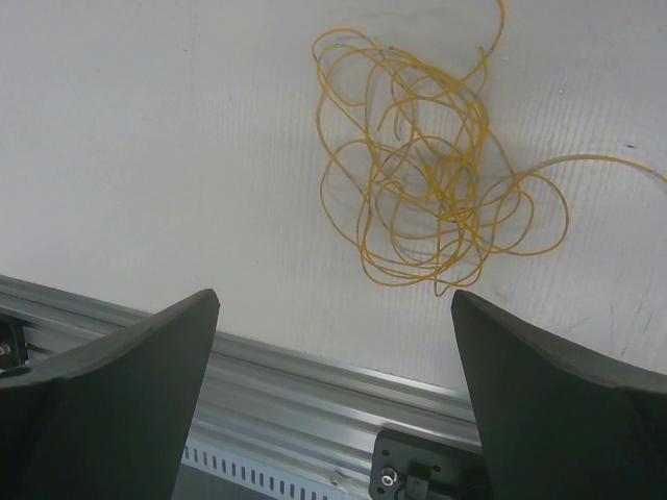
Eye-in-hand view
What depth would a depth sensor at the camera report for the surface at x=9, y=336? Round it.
About 0.44 m
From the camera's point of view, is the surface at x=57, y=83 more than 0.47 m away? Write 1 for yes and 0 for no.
0
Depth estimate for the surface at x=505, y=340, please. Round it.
About 0.10 m
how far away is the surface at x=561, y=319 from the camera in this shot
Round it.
About 0.27 m
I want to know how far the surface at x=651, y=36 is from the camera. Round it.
About 0.22 m
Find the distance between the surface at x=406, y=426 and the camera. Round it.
About 0.32 m
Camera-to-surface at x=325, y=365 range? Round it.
About 0.34 m
